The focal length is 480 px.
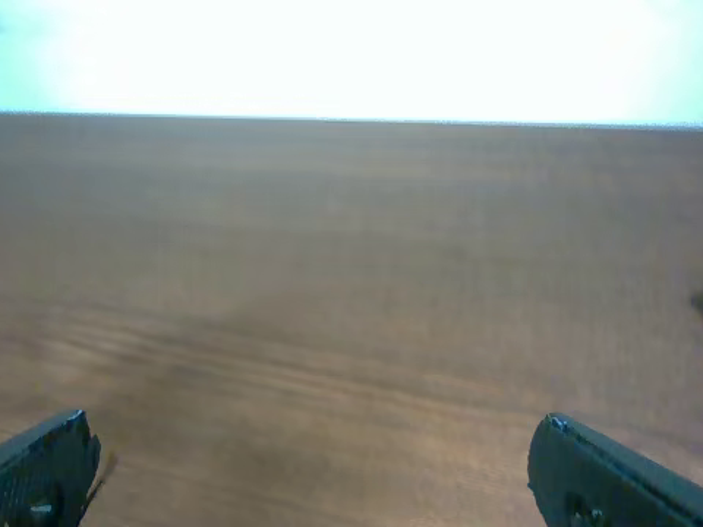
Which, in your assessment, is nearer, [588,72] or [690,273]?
[690,273]

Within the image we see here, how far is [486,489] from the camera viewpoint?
25.3 centimetres

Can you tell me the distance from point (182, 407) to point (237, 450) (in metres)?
0.050

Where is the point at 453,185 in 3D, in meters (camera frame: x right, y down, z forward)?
(0.100, -0.078, 0.484)

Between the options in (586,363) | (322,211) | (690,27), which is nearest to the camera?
(586,363)

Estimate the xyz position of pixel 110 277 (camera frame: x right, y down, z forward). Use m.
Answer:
(-0.207, 0.012, 0.392)

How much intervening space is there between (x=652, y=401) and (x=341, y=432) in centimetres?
18.3

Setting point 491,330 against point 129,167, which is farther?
point 129,167

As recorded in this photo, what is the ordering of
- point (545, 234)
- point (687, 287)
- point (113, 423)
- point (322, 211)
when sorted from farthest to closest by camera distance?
1. point (322, 211)
2. point (545, 234)
3. point (687, 287)
4. point (113, 423)

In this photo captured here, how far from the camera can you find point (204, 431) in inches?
11.02

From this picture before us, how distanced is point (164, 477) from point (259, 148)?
0.401 metres

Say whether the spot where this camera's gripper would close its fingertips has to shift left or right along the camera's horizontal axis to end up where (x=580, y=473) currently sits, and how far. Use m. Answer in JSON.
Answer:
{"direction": "right", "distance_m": 0.046}

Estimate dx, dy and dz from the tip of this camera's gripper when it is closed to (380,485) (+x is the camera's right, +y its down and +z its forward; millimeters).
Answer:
(23, 84, 160)

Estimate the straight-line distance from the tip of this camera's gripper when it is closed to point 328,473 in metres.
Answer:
0.184

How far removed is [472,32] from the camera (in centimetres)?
53.8

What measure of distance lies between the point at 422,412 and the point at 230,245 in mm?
228

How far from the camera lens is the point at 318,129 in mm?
600

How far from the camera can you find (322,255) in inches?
15.92

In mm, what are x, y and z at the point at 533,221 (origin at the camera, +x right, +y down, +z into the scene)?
(159, -37, 431)

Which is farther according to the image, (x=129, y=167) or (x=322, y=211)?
(x=129, y=167)

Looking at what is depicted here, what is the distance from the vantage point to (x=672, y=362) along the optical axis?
0.313 meters

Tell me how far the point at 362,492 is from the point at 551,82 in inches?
19.67

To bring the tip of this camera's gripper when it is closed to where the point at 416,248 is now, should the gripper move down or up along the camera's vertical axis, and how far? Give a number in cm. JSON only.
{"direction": "up", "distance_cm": 4.8}

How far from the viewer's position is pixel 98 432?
0.279 m

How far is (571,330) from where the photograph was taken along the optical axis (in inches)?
13.17

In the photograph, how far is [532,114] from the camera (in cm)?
58.3

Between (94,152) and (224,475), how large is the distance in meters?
0.486
